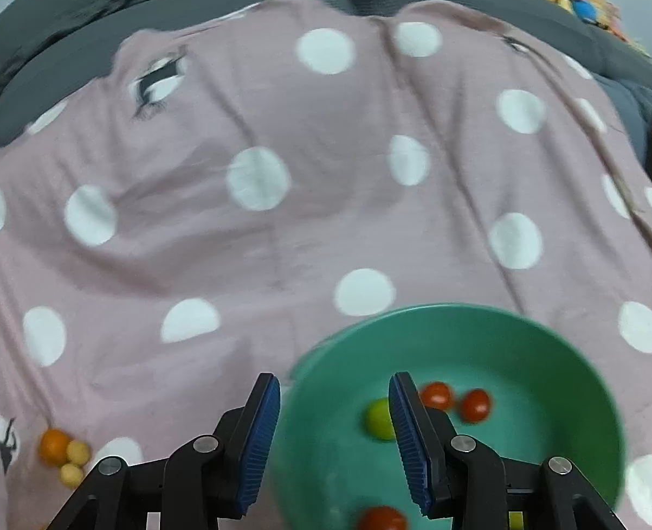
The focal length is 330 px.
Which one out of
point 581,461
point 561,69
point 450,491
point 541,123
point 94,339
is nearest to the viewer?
point 450,491

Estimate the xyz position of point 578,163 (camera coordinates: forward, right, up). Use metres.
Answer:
(0.332, 0.326, 0.142)

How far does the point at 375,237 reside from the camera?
0.409 metres

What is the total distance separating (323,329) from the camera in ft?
1.137

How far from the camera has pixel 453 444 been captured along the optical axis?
71 mm

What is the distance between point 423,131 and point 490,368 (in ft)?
1.045

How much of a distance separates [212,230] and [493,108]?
38.7 cm

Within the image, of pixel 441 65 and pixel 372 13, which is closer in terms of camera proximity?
pixel 441 65

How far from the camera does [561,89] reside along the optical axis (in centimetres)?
36.8

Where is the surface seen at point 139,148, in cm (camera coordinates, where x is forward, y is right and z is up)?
(30.7, -20.2, 13.0)

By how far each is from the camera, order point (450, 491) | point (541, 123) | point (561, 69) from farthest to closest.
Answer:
point (561, 69) > point (541, 123) > point (450, 491)

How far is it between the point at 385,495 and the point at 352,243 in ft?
0.938

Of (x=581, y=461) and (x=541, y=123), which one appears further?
(x=541, y=123)

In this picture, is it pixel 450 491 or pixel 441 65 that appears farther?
pixel 441 65

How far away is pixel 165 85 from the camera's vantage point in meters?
0.311

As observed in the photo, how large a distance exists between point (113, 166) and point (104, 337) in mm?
193

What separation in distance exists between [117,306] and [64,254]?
9.6 cm

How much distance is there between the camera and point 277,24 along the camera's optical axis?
1.091 feet

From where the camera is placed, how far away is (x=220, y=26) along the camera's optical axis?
13.27 inches

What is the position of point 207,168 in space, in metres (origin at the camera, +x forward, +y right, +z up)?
(0.333, -0.127, 0.105)

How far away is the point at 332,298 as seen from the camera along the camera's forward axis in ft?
1.263

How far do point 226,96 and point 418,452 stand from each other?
1.196ft

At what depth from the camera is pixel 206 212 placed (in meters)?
0.346
